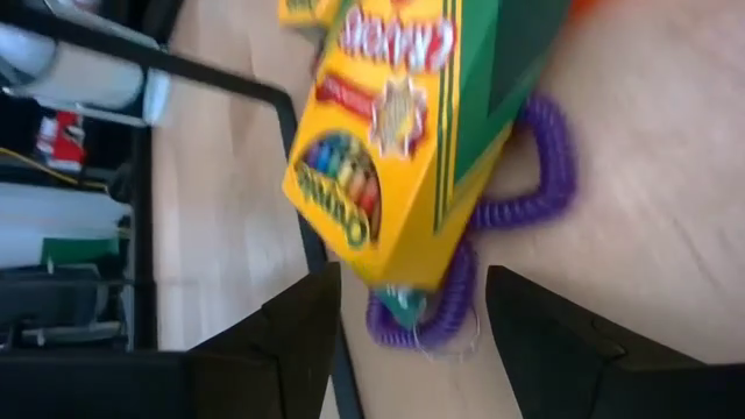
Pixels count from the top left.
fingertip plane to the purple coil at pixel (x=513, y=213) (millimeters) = 10
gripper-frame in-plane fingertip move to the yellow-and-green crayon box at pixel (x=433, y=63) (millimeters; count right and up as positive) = [6, 59]
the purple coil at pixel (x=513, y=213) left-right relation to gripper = right
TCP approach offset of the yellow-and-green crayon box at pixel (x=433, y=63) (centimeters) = 1.3
